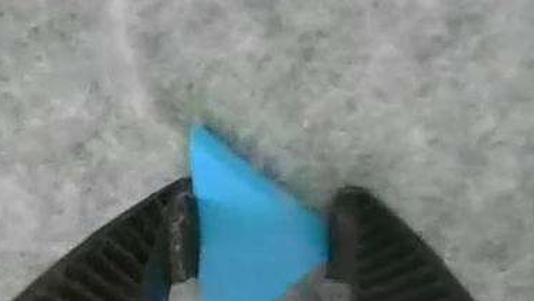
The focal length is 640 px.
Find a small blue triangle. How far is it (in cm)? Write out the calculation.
Pixel: (261, 240)
Edge pixels: (200, 235), (325, 226)
Size in pixels = sqrt((325 - 200)^2 + (235 - 226)^2) = 125 px
Real size: about 2.4 cm
Distance = focal length * real size / size in pixels = 640 * 2.4 / 125 = 12.3 cm
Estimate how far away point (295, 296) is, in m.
0.134
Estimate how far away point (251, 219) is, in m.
0.121
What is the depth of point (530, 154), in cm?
11.1
